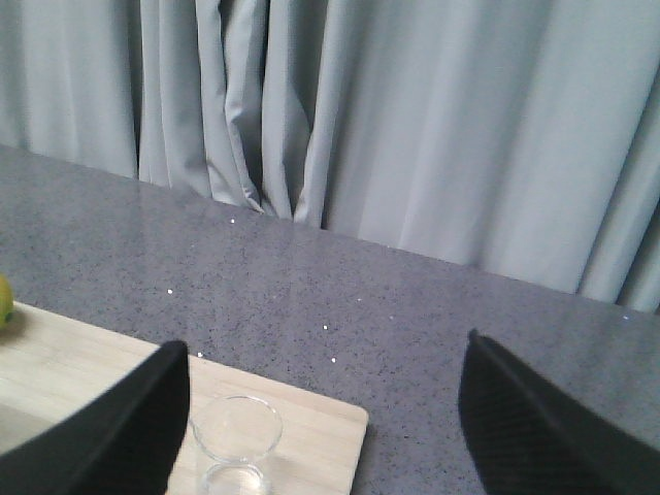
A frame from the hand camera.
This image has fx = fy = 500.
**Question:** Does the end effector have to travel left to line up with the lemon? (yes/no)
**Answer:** yes

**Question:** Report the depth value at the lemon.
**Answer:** 396 millimeters

